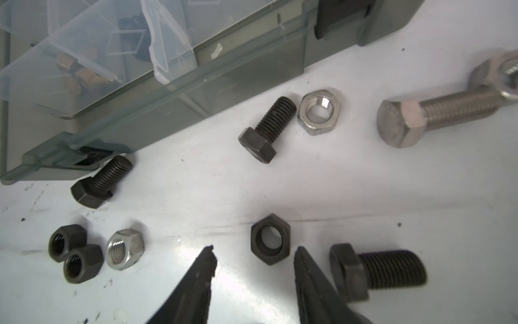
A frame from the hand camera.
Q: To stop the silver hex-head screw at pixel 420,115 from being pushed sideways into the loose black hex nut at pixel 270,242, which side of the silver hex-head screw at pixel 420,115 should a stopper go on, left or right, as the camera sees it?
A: Left.
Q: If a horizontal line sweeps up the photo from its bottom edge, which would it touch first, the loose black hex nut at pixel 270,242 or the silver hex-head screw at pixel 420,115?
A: The loose black hex nut.
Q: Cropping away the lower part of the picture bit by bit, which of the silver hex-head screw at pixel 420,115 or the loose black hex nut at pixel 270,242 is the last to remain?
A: The silver hex-head screw.
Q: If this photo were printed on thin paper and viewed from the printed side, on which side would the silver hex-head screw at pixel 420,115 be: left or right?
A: Right.
